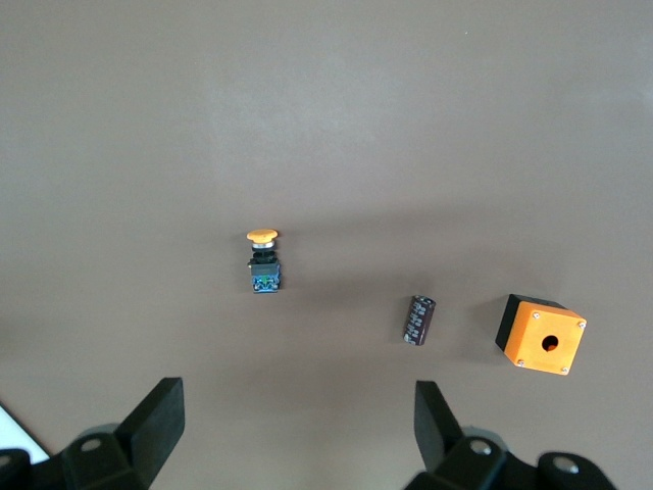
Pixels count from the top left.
- I'm trying to figure out how much farther back pixel (x=213, y=457) is than pixel (x=308, y=140). Any idea? Answer in a sentence.
- From the viewpoint, pixel (x=213, y=457) is farther than pixel (x=308, y=140) by approximately 10.2 cm.
- I want to know how far pixel (x=302, y=255) is from the camera. Answer in a sentence.
- The estimated depth of pixel (x=302, y=255) from the camera is 53.2 cm.
- Which of these is closer to the viewer: pixel (x=460, y=326) or pixel (x=436, y=16)? Answer in a sentence.
- Looking at pixel (x=460, y=326) and pixel (x=436, y=16), what sits nearer the lens is pixel (x=436, y=16).
- Give an estimate of the distance between pixel (x=460, y=326) and pixel (x=436, y=16). Answer in a sentence.
- The real-world distance between pixel (x=460, y=326) and pixel (x=436, y=16) is approximately 39.9 cm.
- what is distance of pixel (x=357, y=439) to the camera
Answer in a sentence.
- By my estimate, pixel (x=357, y=439) is 59.3 cm from the camera.
- Camera distance of pixel (x=308, y=226)? Answer in a sentence.
- Along the camera's viewing axis, pixel (x=308, y=226) is 52.3 cm out.
